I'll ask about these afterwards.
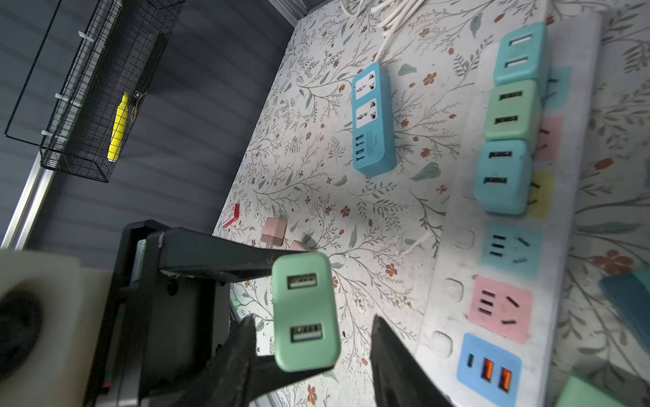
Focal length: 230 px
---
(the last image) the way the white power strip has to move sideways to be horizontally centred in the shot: left.
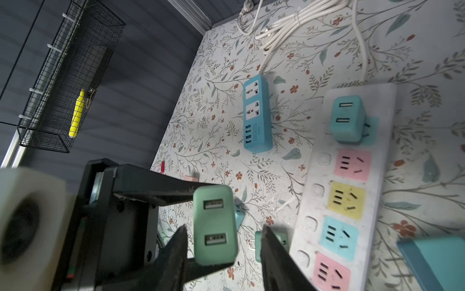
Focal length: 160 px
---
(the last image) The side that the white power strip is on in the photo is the right.
